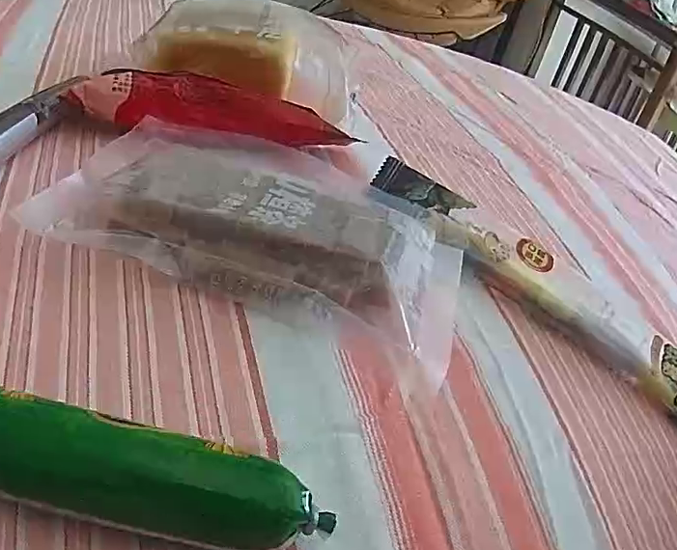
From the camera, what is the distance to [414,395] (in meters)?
0.179

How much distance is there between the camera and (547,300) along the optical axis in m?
0.241

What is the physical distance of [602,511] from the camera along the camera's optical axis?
0.560ft

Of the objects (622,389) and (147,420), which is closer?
(147,420)

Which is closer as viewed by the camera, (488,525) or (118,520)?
(118,520)

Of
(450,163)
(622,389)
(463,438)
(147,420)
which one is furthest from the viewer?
(450,163)

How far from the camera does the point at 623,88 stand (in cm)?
193.0

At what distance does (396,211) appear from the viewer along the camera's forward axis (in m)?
0.227

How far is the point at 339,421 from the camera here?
0.160m

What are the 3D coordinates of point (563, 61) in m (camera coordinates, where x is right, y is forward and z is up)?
(0.949, 2.215, 0.910)

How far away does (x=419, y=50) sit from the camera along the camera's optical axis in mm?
572

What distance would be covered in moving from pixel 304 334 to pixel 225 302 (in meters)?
0.026

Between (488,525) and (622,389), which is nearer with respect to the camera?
(488,525)

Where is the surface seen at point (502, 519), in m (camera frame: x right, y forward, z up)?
(0.049, 0.154, -0.064)

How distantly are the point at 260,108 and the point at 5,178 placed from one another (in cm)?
11.0

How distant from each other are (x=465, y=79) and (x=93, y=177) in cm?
43.0

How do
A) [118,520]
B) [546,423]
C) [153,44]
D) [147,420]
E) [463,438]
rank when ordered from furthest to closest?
1. [153,44]
2. [546,423]
3. [463,438]
4. [147,420]
5. [118,520]

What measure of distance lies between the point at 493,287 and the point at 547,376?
0.158 feet

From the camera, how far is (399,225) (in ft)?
0.712

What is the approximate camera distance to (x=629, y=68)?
1.898 meters

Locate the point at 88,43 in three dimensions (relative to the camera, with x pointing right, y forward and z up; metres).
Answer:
(-0.150, 0.350, 0.162)

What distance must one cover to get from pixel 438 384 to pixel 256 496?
8.9 centimetres
